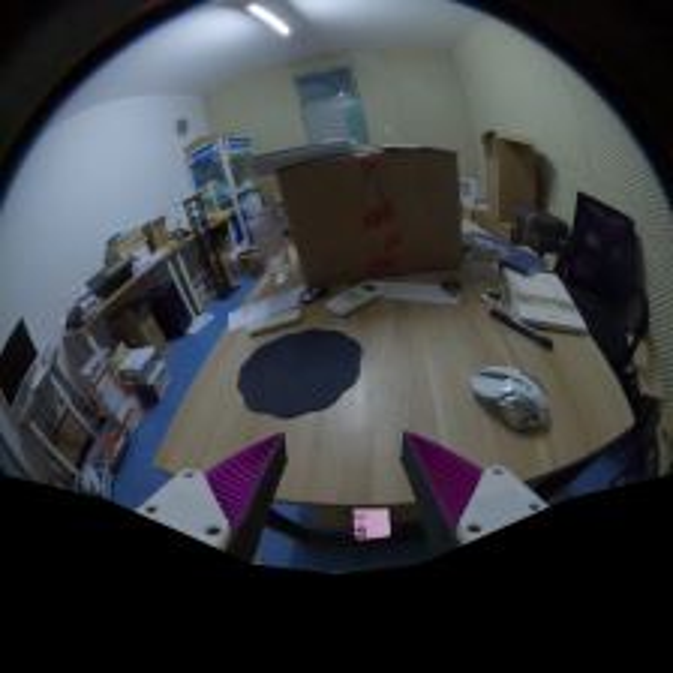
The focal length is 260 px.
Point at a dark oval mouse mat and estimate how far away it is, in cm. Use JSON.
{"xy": [298, 374], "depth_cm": 42.6}
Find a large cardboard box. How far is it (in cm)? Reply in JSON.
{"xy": [374, 214], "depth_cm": 54.0}
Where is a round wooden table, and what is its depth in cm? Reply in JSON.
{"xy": [392, 377], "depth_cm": 38.5}
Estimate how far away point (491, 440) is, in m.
0.263
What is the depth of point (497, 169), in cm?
148.4
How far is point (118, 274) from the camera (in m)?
1.425
